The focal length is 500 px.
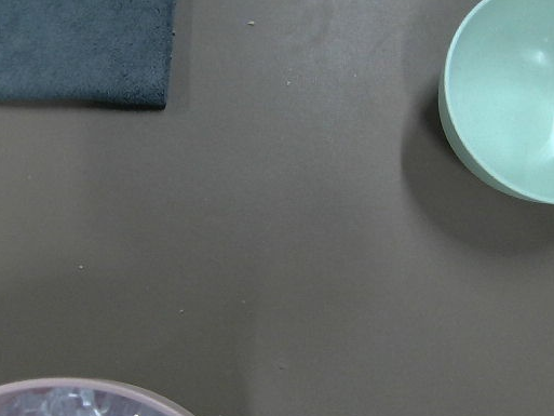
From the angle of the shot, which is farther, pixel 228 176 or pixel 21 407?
pixel 228 176

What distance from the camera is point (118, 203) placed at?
32.6 cm

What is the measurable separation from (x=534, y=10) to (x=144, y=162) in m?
0.265

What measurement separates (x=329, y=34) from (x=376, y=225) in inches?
5.35

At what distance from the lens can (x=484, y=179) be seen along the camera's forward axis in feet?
0.992

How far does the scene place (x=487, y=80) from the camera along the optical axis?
33.5cm

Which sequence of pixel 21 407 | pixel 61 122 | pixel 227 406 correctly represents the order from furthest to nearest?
pixel 61 122, pixel 227 406, pixel 21 407

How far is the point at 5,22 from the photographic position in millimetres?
328

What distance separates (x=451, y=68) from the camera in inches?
11.96

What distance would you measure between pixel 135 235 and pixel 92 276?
3.7 cm

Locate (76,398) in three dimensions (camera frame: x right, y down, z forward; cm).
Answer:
(-9.5, 9.0, 23.6)

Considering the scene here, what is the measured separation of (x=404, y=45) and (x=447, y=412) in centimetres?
24.3

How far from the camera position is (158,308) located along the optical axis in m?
0.318

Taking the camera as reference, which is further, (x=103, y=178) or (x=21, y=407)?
(x=103, y=178)

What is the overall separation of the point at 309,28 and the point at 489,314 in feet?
0.742

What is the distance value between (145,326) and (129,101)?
14.6cm

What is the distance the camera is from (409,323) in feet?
1.056

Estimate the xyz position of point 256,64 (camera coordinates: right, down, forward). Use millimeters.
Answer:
(-14, -98, 341)

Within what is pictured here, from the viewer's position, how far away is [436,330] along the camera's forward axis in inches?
12.67

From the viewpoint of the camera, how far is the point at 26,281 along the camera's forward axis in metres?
0.318

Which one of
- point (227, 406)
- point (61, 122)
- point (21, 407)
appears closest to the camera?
point (21, 407)

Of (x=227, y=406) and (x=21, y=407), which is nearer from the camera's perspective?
(x=21, y=407)

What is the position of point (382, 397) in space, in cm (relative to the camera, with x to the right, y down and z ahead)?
(6.6, 11.9, 31.5)
